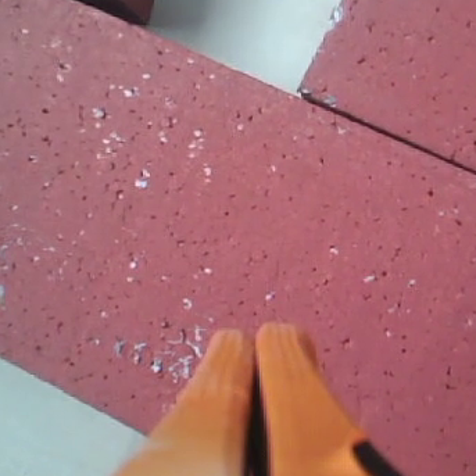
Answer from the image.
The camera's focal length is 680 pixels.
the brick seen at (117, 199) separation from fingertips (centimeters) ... 12.1
